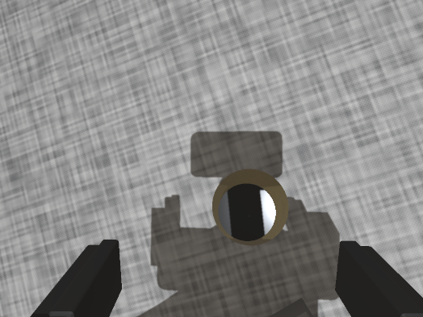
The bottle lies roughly 2 inches from the fingertips.
